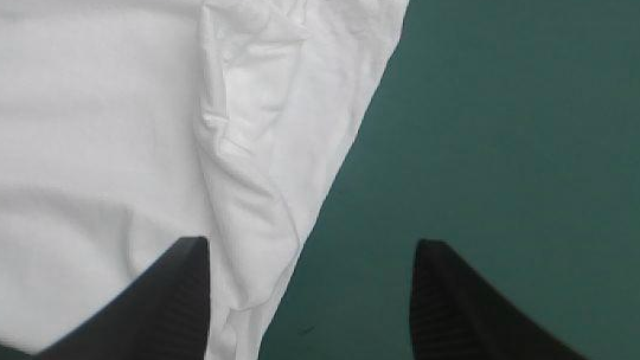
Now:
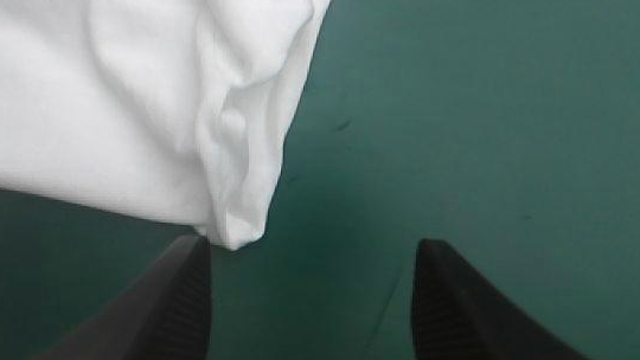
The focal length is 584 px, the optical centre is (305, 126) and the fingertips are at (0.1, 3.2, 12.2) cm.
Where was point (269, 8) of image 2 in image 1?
[267, 250]
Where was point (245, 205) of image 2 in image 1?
out of view
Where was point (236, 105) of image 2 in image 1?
[231, 323]
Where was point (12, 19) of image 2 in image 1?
[67, 220]
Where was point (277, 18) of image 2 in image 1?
[272, 257]
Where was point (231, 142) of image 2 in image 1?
[224, 353]
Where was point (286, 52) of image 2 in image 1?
[274, 285]
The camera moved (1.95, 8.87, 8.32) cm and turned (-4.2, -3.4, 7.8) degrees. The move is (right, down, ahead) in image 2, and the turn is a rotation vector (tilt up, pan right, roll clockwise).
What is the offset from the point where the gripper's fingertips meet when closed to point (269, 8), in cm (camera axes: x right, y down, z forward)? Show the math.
In image 1: (267, 250)
Lens distortion: small
Corrected for the turn = (267, 250) rotated by (4.2, 3.4, -7.8) degrees = (316, 207)
Shift in y = 207 - 8 = 199 px
Pixels from centre = 207 - 126 = 81 px
Depth = (focal length * move down - pixels from centre * move ahead) / shift = (584 * 8.87 - 81 * 8.32) / 199 = (5180.08 - 673.92) / 199 = 4506.16 / 199 = 22.6 cm
Right of the camera = (x - centre x) * depth / focal length = (269 - 305) * 22.6 / 584 = -1.4 cm
Down from the camera = (y - centre y) * depth / focal length = (8 - 126) * 22.6 / 584 = -4.6 cm
Offset = (right, down, depth) - fingertips = (-1.4, -4.6, 22.6) - (0.1, 3.2, 12.2) = (-1.5, -7.8, 10.4) cm
Between the fingers? no
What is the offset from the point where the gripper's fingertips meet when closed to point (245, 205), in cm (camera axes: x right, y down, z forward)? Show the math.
In image 1: out of view, so can't triangulate
Depth by eye: about 23.8 cm
Right of the camera = (x - centre x) * depth / focal length = (245 - 305) * 23.8 / 584 = -2.4 cm
Down from the camera = (y - centre y) * depth / focal length = (205 - 126) * 23.8 / 584 = 3.2 cm
Offset = (right, down, depth) - fingertips = (-2.4, 3.2, 23.8) - (0.1, 3.2, 12.2) = (-2.5, 0.0, 11.6) cm
Between the fingers? no
